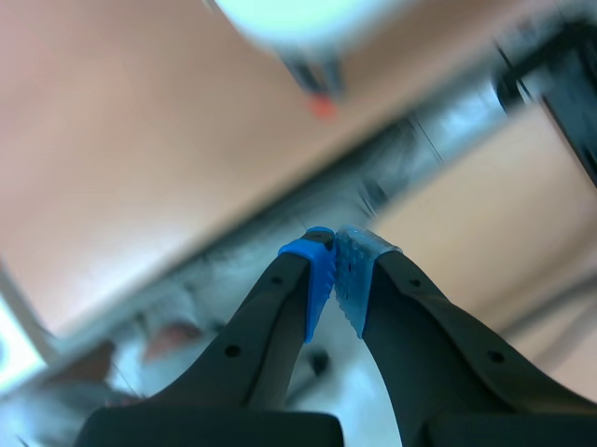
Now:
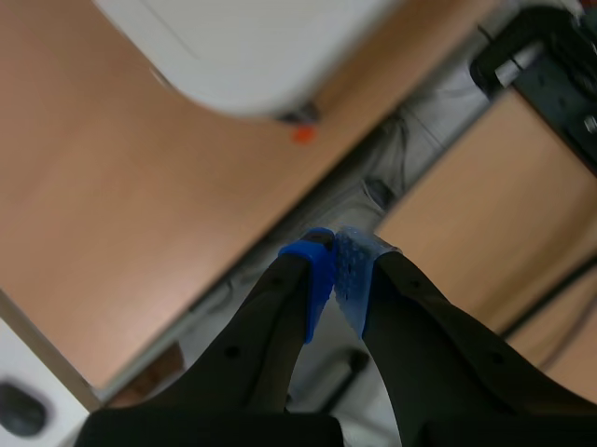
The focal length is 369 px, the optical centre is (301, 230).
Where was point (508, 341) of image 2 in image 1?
hidden
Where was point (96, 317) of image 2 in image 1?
[69, 258]
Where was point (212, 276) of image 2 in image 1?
[201, 236]
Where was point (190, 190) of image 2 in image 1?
[196, 143]
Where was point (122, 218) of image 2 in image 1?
[119, 159]
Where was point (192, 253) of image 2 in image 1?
[185, 209]
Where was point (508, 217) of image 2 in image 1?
[513, 229]
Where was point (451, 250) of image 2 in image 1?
[449, 251]
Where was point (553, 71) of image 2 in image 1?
[585, 90]
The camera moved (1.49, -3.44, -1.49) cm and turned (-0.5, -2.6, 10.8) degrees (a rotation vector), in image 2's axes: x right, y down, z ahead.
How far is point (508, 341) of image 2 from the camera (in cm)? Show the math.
In image 1: hidden, so can't triangulate
Estimated depth: about 40.9 cm
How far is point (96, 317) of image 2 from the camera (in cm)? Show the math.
In image 1: (69, 258)
Lens distortion: small
Without the rotation = (69, 258) rotated by (0.5, 2.6, -10.8) degrees = (101, 294)
Parallax in y = 294 - 317 = -23 px
Pixels from centre = 294 - 230 = 64 px
Depth = (focal length * move down - pixels from centre * move ahead) / parallax = (369 * (-3.44) - 64 * (-1.49)) / (-23) = (-1269.36 - (-95.36)) / (-23) = -1174 / (-23) = 51.0 cm
